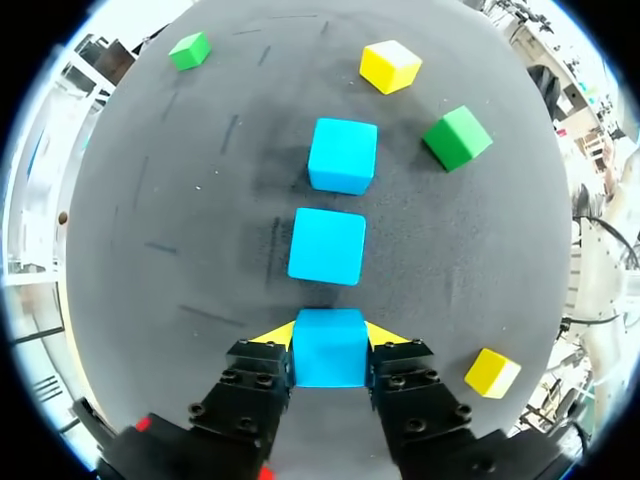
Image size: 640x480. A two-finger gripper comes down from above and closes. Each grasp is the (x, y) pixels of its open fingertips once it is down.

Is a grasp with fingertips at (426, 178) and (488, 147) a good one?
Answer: Yes

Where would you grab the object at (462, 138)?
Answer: [[421, 121], [478, 169]]

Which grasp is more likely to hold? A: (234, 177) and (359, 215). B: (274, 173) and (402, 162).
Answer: B

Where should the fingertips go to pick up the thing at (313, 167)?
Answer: [[294, 158], [386, 173]]

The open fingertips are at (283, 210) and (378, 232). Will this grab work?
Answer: Yes

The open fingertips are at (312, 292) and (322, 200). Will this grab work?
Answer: Yes

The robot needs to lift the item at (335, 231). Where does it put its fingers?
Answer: [[276, 241], [376, 254]]

